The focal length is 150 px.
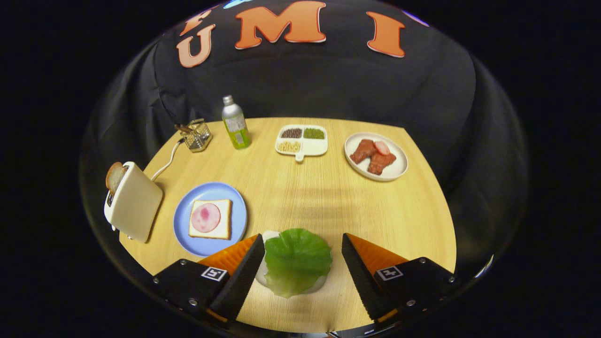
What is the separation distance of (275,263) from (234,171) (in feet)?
1.00

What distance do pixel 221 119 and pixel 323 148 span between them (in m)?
0.70

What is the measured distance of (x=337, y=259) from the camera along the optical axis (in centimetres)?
25.0

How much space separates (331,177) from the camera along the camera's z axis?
0.39 metres

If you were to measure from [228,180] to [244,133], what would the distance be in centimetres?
17.0

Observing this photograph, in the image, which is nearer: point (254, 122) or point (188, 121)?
point (254, 122)

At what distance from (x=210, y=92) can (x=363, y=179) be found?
85.5 centimetres

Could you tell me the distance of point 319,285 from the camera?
0.21m

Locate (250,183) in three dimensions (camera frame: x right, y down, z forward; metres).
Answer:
(-0.141, 0.024, 0.379)

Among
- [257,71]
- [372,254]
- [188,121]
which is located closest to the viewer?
[372,254]

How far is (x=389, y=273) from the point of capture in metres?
0.06

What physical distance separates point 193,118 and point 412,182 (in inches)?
49.44

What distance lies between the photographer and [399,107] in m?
0.50

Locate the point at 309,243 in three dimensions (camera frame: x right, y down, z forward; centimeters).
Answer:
(0.8, 13.5, 24.2)

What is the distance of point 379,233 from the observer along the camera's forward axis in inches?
11.10

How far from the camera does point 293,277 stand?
19.7cm

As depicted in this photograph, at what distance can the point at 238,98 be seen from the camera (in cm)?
61.4

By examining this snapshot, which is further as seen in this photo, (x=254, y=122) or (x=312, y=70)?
(x=254, y=122)

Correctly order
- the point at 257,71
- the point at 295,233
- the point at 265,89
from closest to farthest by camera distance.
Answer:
the point at 295,233 → the point at 257,71 → the point at 265,89

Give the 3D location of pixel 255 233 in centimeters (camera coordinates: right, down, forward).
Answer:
(-10.3, 13.9, 28.7)

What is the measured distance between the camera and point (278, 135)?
0.52m

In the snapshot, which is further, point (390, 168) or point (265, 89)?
point (265, 89)

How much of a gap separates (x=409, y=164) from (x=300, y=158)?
1.176 ft
